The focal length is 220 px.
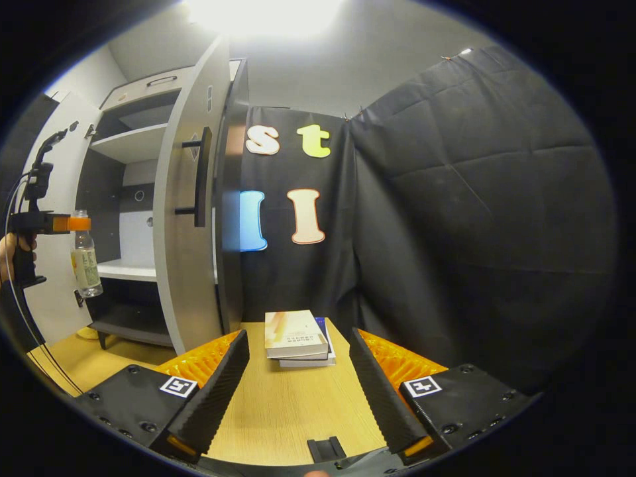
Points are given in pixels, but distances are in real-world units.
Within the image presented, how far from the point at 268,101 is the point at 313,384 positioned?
1.615 m

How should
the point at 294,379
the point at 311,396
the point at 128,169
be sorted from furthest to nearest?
the point at 128,169 > the point at 294,379 > the point at 311,396

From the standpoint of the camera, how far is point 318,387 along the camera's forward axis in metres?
0.408

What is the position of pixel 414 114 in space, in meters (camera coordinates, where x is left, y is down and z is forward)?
(-0.446, -0.626, 0.708)

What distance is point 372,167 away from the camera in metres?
0.987

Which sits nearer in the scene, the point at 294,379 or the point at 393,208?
the point at 294,379

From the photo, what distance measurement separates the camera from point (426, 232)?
2.360 feet

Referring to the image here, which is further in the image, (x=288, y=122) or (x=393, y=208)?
(x=288, y=122)

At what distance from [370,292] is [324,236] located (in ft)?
1.261

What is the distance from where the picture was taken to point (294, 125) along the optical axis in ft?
3.506

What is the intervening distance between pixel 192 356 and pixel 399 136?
1.043m

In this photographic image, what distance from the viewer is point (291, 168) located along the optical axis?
1008 millimetres

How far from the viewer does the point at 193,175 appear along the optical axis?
26.0 cm

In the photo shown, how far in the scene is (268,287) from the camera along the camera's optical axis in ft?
2.971

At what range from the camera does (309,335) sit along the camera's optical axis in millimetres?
557

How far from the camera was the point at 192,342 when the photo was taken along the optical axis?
0.219 meters

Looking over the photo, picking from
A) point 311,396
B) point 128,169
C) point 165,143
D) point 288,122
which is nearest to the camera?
point 165,143

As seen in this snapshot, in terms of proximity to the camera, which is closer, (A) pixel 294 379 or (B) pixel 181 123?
(B) pixel 181 123

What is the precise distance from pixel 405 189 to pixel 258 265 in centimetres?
73.2

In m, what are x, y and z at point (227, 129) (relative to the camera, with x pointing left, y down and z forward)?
(0.205, -0.295, 0.400)

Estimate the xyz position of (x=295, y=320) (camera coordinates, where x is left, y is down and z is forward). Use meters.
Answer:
(0.073, 0.318, 0.662)

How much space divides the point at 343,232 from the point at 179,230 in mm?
910

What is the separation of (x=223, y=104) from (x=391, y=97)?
0.901 metres
